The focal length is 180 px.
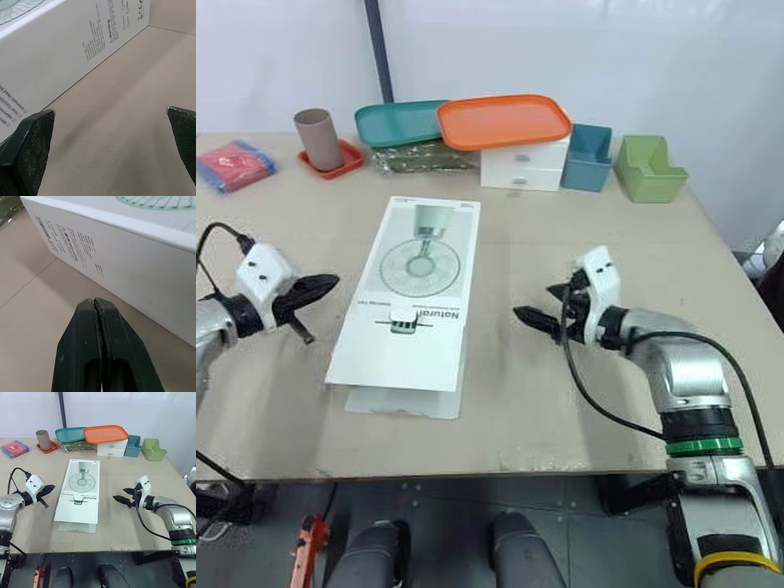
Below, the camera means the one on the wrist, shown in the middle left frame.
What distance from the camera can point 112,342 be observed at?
2.44 inches

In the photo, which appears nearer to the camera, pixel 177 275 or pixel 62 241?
pixel 177 275

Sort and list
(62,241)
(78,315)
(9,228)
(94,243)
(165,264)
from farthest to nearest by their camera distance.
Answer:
(9,228), (62,241), (94,243), (165,264), (78,315)

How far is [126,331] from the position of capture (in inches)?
2.66

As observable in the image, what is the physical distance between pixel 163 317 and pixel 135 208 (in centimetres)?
7.7

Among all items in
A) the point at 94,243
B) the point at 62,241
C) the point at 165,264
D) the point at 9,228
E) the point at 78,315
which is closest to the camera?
the point at 78,315

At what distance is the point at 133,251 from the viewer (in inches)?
4.21

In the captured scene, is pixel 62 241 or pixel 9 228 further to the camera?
pixel 9 228

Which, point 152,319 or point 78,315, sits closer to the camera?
point 78,315

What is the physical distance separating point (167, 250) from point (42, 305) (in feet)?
0.488

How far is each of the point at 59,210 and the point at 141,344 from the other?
0.388 ft

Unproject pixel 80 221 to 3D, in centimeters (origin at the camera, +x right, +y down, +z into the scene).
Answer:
(-1.2, -5.1, 12.6)

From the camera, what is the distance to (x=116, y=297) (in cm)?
17.3

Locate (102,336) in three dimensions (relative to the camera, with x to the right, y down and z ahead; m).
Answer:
(0.002, 0.015, 0.066)

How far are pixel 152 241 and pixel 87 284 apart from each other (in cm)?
11.1

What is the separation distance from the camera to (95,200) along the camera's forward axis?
127mm

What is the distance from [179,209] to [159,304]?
5.8 centimetres

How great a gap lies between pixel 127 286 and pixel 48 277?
0.376 feet

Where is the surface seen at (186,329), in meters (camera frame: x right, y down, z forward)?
(0.057, 0.023, 0.121)

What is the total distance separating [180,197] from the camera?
103mm

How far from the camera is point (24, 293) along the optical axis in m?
0.217

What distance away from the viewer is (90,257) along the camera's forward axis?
0.500 feet

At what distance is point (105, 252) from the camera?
131 mm
